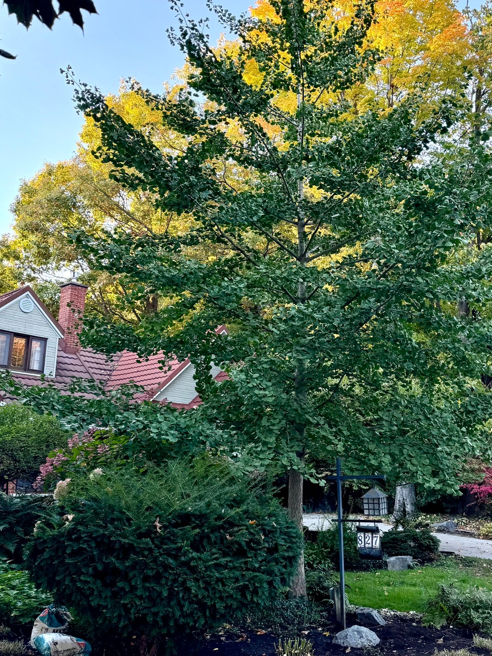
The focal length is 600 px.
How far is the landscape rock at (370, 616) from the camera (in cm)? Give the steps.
Edge pixels: (355, 614), (386, 622)
Real span ≈ 35.8 cm
Span in the image = √((386 − 355)² + (622 − 614)²) = 32 px
Depth = focal length × real span ÷ span in the image = 600 × 35.8 ÷ 32 = 671.2 cm
